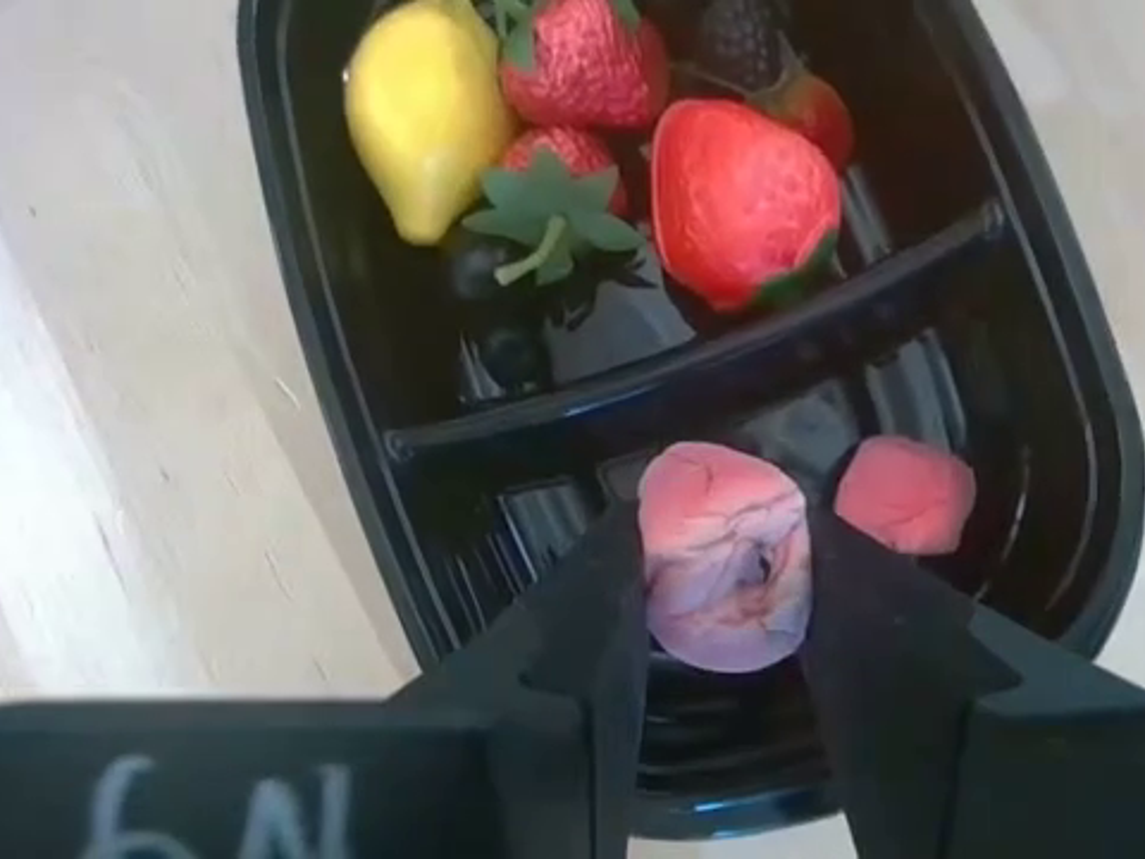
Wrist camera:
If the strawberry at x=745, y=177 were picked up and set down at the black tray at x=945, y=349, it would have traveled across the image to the right.
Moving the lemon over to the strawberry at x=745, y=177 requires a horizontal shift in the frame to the right.
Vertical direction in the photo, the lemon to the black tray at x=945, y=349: down.
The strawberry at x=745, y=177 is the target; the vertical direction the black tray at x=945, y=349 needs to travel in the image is up.
